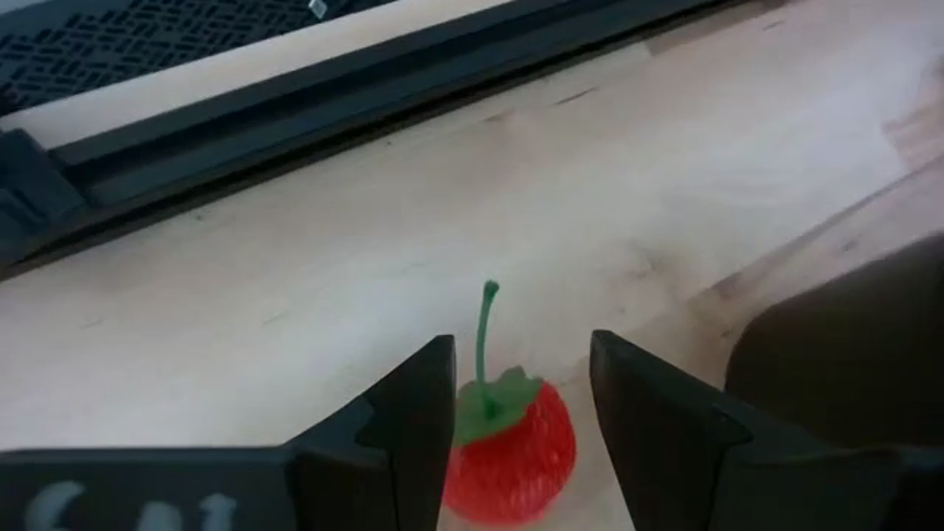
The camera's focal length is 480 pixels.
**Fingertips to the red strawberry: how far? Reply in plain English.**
35 mm away.

